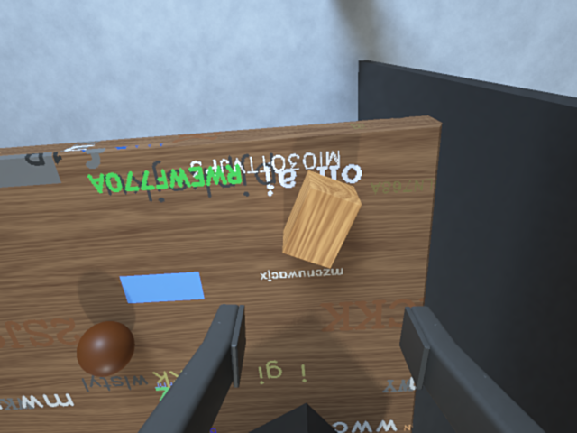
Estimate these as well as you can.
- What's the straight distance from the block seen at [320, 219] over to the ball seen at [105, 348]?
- 181 mm.
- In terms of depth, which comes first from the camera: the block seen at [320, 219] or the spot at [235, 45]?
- The block seen at [320, 219].
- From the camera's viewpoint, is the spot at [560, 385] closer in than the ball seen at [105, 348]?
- Yes.
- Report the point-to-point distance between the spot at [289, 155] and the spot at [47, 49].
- 853 mm.
